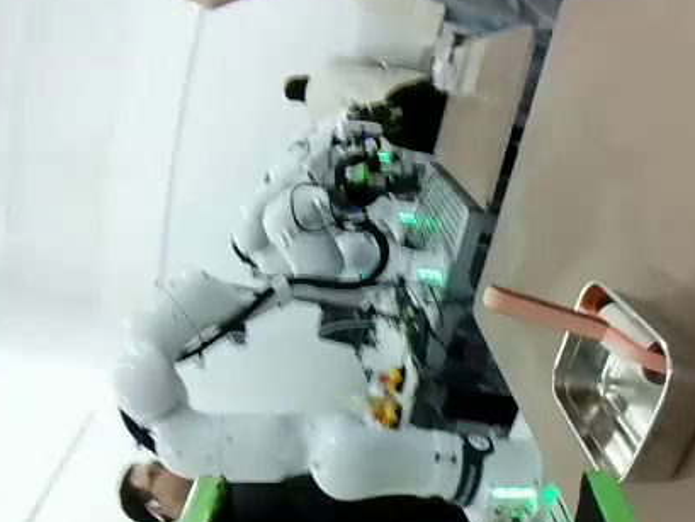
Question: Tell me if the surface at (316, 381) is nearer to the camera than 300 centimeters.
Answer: nope

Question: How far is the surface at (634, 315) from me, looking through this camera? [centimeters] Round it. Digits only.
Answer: 47

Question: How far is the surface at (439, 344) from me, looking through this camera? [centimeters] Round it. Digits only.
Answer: 210

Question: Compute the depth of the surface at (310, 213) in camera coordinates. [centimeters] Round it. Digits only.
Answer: 108

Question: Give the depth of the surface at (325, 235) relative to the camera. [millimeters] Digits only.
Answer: 1088

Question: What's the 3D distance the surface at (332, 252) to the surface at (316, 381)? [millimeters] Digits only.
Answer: 3602

